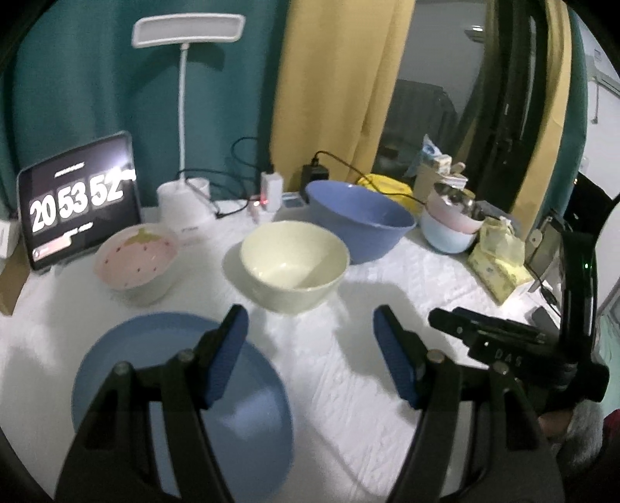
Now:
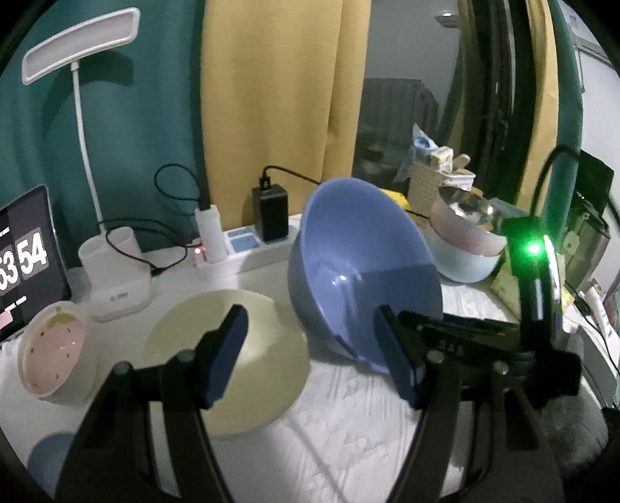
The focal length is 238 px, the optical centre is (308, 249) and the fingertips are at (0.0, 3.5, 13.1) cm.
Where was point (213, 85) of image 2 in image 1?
[286, 83]
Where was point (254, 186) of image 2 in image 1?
[305, 163]
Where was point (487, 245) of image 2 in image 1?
[465, 225]
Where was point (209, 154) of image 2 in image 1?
[274, 134]
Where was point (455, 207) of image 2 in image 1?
[445, 198]
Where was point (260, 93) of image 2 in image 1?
[319, 94]
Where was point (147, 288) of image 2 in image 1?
[212, 226]
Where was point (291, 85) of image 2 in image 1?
[341, 91]
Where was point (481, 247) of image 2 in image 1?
[461, 225]
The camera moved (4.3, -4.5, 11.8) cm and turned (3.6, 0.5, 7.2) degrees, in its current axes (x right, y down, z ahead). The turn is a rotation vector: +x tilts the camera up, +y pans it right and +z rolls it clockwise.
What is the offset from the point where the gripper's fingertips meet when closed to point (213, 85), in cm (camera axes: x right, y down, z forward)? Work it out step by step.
In image 1: (286, 83)
Lens distortion: too large to triangulate
Depth ≈ 20.9 cm
Right of the camera ≈ -10.8 cm
Down from the camera ≈ -18.9 cm
From the fingertips = (right, down, depth) − fingertips = (-10.8, -18.9, 20.9) − (0.0, 3.5, 13.1) = (-10.8, -22.4, 7.8) cm
Would the fingertips close on that exact spot? no
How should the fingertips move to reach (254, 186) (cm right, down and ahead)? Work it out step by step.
In image 1: (305, 163)
Lens distortion: small
With the camera's turn undone = (305, 163) rotated by (-3.6, -0.5, -7.2) degrees = (293, 181)
Parallax in x = 293 − 254 = 39 px
Pixels from centre = 293 − 308 = -15 px
Depth = (focal length × move right − pixels from centre × move ahead) / parallax = (238 × 4.3 − (-15) × 11.8) / 39 = (1023.4 − (-177)) / 39 = 1200.4 / 39 = 30.8 cm
Right of the camera ≈ -7.2 cm
Down from the camera ≈ -8.6 cm
From the fingertips = (right, down, depth) − fingertips = (-7.2, -8.6, 30.8) − (0.0, 3.5, 13.1) = (-7.2, -12.1, 17.7) cm
Would the fingertips close on that exact spot? no
